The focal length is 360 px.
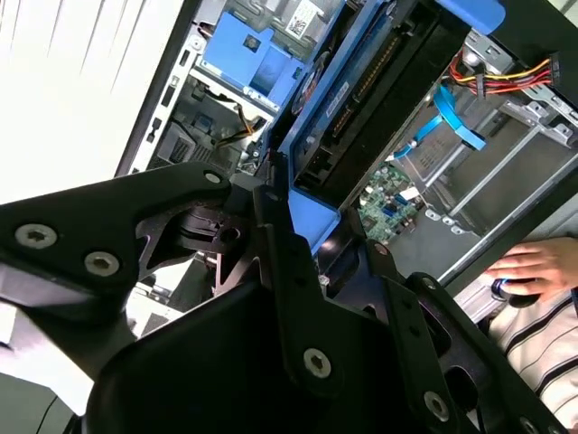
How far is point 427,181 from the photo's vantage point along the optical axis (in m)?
0.345

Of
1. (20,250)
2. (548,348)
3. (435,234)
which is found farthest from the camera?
(548,348)

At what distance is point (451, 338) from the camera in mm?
105

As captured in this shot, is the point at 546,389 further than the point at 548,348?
No

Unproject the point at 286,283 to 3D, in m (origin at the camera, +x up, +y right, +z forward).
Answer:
(-0.015, 0.000, 0.080)

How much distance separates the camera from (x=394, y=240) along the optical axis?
52.9 centimetres

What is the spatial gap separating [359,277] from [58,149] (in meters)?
0.310

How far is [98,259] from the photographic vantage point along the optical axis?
67mm

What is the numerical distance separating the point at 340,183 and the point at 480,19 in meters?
0.068

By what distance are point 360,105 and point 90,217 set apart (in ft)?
0.306

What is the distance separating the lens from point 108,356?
6.3cm

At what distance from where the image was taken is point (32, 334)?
0.063 metres

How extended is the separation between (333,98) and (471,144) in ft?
0.716

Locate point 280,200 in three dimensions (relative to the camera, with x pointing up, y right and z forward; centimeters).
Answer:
(0.5, -0.2, 11.2)

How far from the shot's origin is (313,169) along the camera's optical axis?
0.439 feet

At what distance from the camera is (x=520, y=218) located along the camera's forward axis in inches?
13.03

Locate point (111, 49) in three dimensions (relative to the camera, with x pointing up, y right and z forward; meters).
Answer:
(0.125, -0.133, 0.267)

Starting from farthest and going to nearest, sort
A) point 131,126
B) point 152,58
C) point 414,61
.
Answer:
point 131,126, point 152,58, point 414,61

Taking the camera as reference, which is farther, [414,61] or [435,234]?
[435,234]

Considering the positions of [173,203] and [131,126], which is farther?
[131,126]

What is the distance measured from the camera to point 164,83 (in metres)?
0.280

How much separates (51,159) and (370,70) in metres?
0.310

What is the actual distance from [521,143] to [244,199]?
0.990 ft
